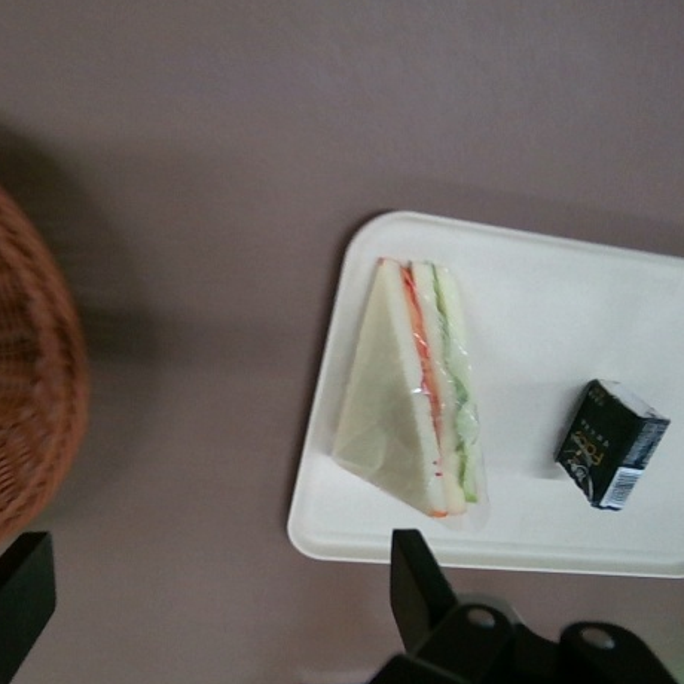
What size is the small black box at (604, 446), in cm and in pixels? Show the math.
Real size ≈ 7.2 cm
Opposite edges: (581, 488), (633, 396)
Size in pixels = sqrt((633 - 581)^2 + (488 - 396)^2) = 106 px
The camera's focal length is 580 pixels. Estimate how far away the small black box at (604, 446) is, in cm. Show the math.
Distance from the camera = focal length * real size / size in pixels = 580 * 7.2 / 106 = 39.4 cm
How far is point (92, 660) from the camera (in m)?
0.47
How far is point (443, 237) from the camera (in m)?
0.35
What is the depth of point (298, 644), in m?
0.49
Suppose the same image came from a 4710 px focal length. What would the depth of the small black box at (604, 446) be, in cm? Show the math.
Distance from the camera = focal length * real size / size in pixels = 4710 * 7.2 / 106 = 319.9 cm
